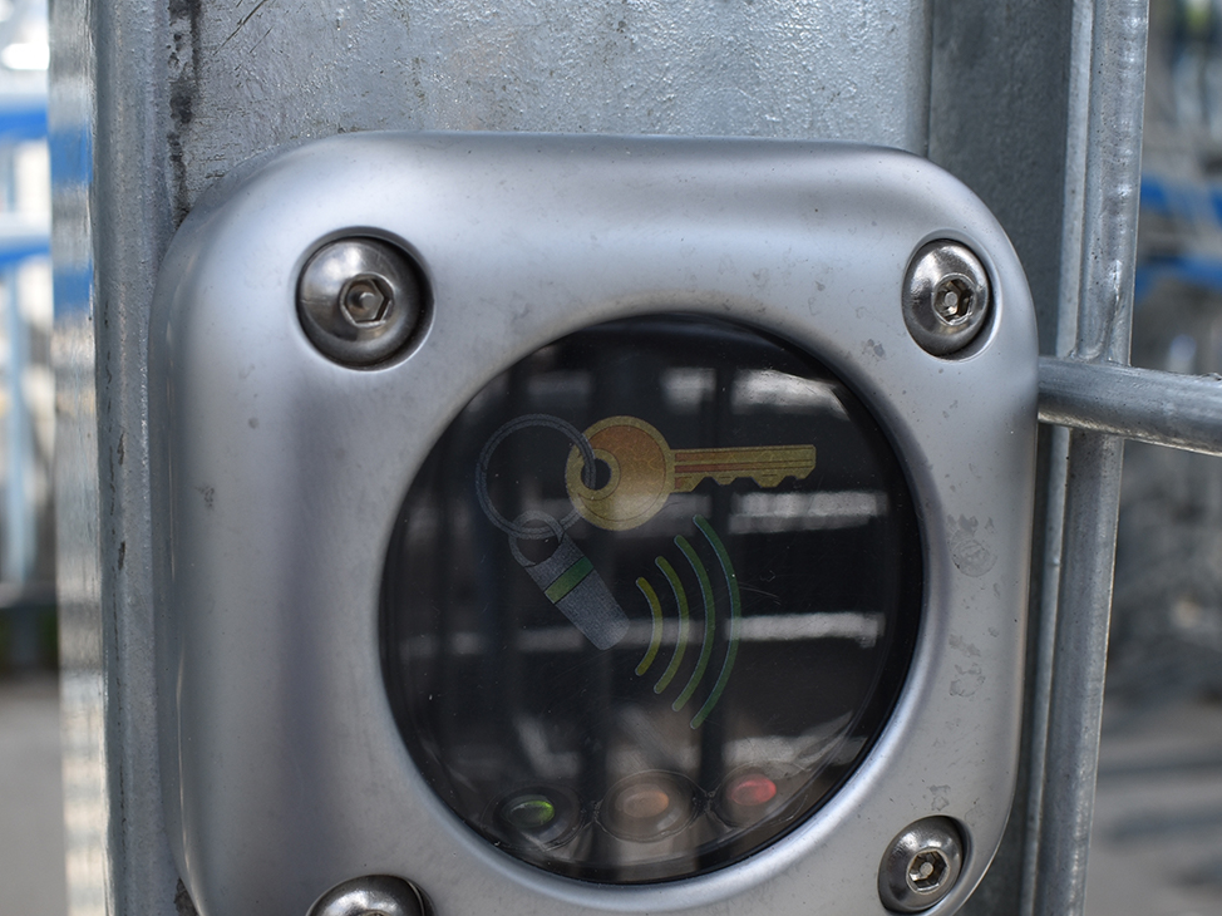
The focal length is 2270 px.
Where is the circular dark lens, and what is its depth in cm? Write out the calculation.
Pixel: (653, 597)
Endpoints: (507, 848), (798, 351)
Size in pixels = √((798 - 507)² + (848 - 351)²) = 576 px
True size ≈ 5.7 cm
Depth = focal length · true size / size in pixels = 2270 · 5.7 / 576 = 22.5 cm
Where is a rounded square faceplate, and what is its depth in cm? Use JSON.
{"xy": [359, 452], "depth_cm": 20.8}
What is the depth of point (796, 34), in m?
0.253
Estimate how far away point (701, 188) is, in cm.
21.8
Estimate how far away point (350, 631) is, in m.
0.208
